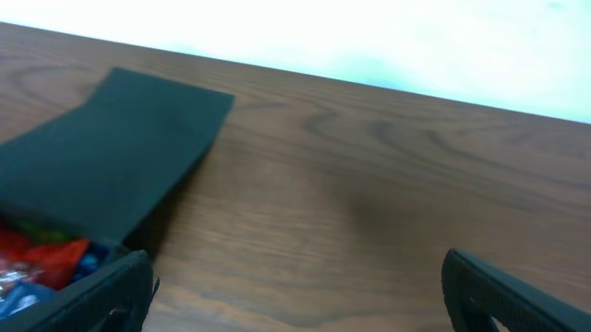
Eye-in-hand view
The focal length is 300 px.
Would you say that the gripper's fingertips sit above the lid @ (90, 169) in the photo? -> no
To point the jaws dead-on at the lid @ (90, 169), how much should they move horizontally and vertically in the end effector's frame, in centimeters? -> left 22.5, down 7.0
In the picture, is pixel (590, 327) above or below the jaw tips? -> below
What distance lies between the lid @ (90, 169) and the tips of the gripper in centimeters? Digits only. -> 32.5
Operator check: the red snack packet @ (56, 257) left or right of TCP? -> left
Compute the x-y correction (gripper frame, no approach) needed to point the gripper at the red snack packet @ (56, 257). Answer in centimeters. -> left 22.0, down 12.2
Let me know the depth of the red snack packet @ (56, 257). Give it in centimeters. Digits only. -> 27.5
